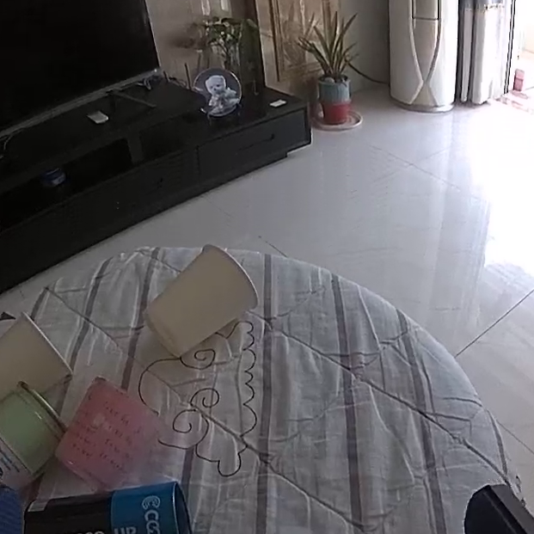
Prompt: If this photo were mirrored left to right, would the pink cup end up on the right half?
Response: Yes

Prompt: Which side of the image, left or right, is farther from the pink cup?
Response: Right

